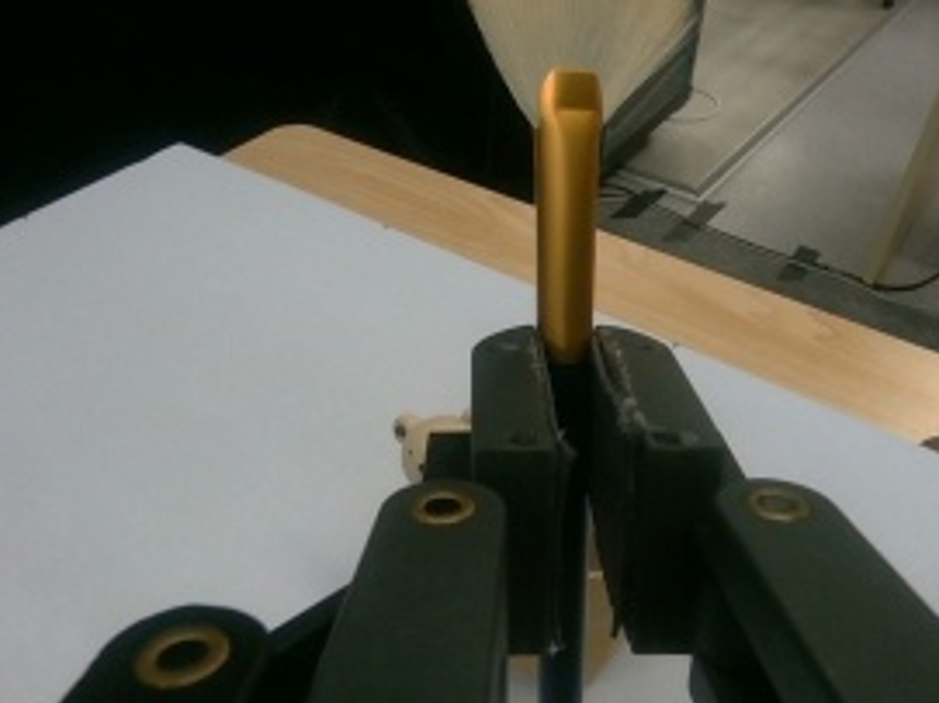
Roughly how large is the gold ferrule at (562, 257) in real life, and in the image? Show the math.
Real size ≈ 3.6 cm
Endpoints: (557, 361), (572, 71)
Size in the image = √((572 − 557)² + (361 − 71)²) = 290 px
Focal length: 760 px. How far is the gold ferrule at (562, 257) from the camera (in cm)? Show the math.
Distance = focal length × real size ÷ size in the image = 760 × 3.6 ÷ 290 = 9.4 cm
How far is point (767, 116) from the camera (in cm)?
220.2
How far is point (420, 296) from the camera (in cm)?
42.8
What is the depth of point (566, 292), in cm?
9.4
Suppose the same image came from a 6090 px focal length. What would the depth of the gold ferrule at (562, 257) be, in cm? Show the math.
Distance = focal length × real size ÷ size in the image = 6090 × 3.6 ÷ 290 = 75.6 cm
